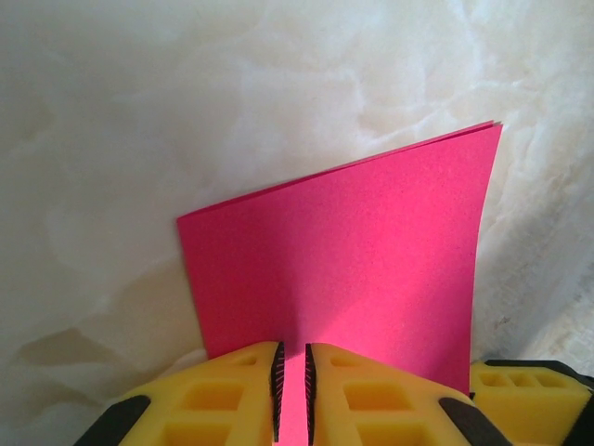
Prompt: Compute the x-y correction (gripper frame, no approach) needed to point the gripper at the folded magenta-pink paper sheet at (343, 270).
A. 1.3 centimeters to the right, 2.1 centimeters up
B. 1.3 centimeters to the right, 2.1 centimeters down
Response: A

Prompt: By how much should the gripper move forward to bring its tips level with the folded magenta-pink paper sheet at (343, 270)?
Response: 1.0 centimeters.

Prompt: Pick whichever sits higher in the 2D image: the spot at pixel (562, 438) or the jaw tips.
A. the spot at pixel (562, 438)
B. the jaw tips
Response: B

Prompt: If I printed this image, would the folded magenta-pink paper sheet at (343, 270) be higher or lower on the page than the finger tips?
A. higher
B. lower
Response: A

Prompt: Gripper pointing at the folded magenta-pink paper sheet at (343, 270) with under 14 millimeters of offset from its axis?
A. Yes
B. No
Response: B

